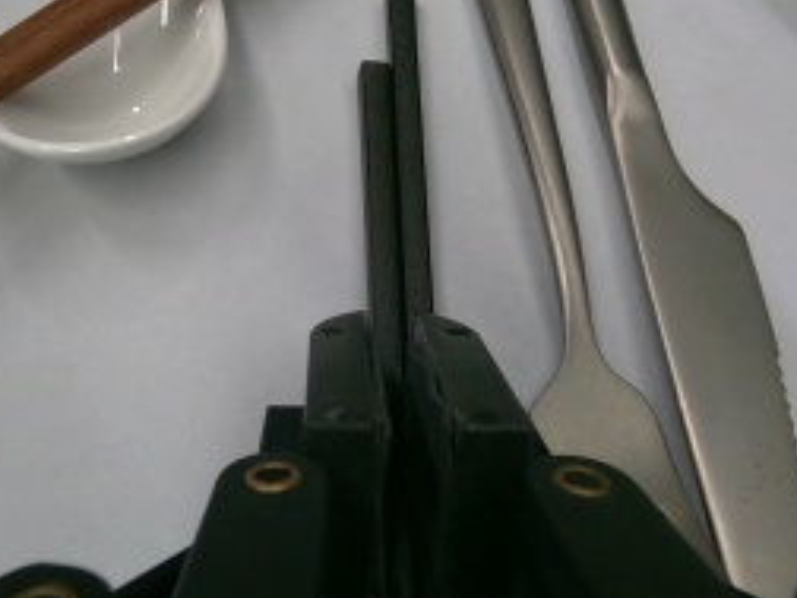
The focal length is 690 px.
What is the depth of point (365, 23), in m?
0.149
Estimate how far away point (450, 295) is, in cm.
12.4
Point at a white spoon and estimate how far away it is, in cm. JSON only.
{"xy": [121, 96], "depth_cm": 12.5}
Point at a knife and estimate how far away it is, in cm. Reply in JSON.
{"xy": [716, 336], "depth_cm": 11.7}
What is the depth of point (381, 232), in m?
0.127
